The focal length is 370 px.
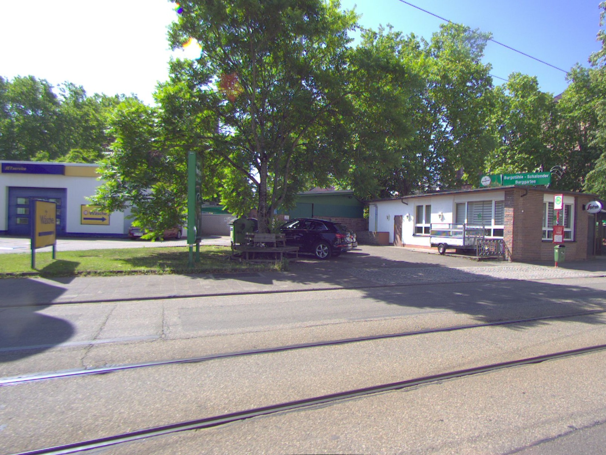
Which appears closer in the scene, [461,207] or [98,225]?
[461,207]

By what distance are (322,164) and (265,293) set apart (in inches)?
380

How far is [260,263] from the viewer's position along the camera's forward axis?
11428mm

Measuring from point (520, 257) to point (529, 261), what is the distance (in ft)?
2.34

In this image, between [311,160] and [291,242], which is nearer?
[291,242]

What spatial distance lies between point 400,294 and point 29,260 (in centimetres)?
913

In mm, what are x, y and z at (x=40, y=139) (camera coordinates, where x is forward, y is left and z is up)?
(53769, 35686, 11547)

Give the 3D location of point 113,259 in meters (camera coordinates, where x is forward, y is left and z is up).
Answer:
(10.86, 5.29, -0.86)

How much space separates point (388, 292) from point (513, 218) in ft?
39.2

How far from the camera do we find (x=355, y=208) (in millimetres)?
29643

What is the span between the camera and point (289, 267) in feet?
37.4

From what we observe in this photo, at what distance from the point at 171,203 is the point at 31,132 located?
40.8 meters

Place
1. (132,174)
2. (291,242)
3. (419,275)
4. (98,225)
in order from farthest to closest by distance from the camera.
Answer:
(98,225), (291,242), (132,174), (419,275)

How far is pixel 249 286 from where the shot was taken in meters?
8.55

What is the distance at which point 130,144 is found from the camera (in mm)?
12159

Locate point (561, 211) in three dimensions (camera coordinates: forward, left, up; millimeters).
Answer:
(18820, -13698, 798)

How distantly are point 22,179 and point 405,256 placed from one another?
79.4 ft

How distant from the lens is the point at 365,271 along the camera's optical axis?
11441 millimetres

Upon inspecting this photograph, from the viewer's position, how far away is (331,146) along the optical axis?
556 inches

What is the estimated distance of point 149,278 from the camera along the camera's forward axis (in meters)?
9.21

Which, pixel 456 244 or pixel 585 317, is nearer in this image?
pixel 585 317

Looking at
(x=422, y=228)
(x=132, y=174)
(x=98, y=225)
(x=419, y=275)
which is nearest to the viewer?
(x=419, y=275)

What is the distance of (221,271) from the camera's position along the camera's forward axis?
10570mm
